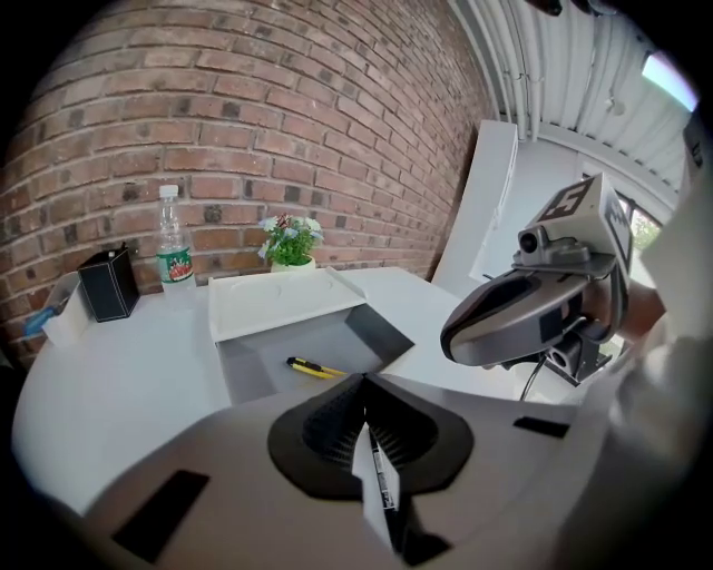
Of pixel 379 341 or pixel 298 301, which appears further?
pixel 379 341

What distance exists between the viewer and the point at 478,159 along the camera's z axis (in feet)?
2.799

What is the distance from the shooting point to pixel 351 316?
1.057ft

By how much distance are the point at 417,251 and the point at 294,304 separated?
0.939m

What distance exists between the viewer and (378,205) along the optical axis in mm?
620

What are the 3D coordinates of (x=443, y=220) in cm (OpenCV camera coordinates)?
(60.8, -48.5, 110.1)

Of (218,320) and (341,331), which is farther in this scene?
(341,331)

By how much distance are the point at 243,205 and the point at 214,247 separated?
12.2cm

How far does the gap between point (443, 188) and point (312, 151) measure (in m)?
0.886

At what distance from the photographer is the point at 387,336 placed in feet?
0.901

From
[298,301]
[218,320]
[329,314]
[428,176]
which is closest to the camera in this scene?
[218,320]

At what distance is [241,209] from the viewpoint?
12.91 inches

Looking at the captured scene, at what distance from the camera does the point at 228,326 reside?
16.5cm

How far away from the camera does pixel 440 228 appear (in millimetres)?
1115

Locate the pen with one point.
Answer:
[380,481]

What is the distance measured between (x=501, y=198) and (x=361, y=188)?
3.372ft

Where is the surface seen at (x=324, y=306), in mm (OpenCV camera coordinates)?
(-54, 29, 253)

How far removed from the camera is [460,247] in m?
1.087
